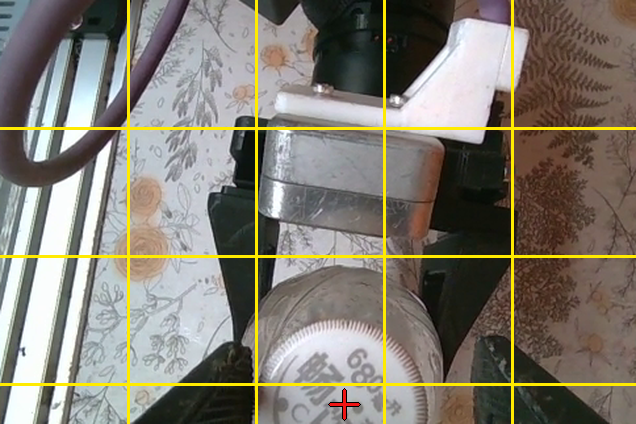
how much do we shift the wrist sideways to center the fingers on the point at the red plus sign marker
Centering the tool tip on the point at the red plus sign marker calls for a sideways translation of 0.003 metres left.
